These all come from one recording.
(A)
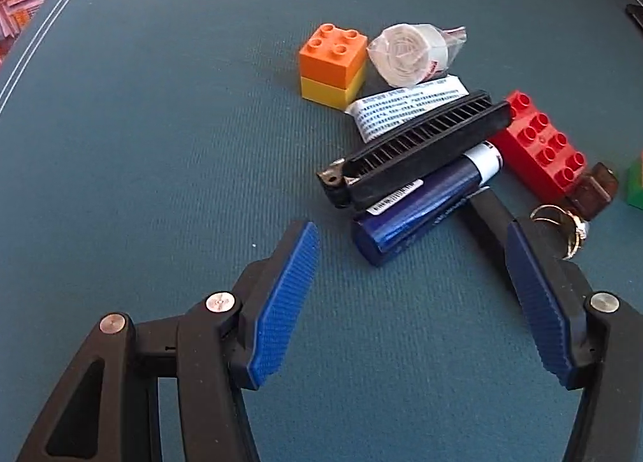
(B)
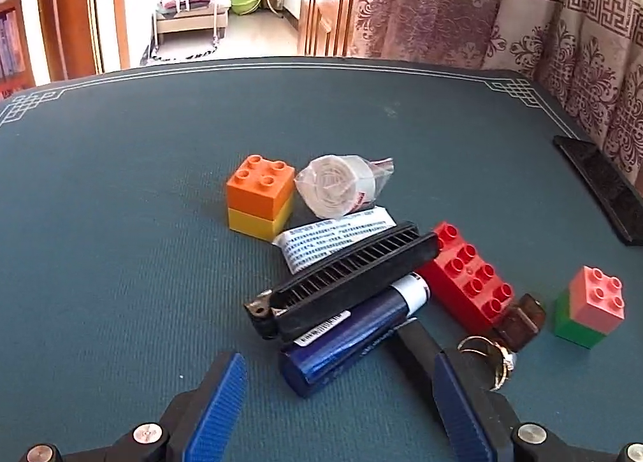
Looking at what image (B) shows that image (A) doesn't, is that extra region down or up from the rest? up
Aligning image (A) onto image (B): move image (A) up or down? down
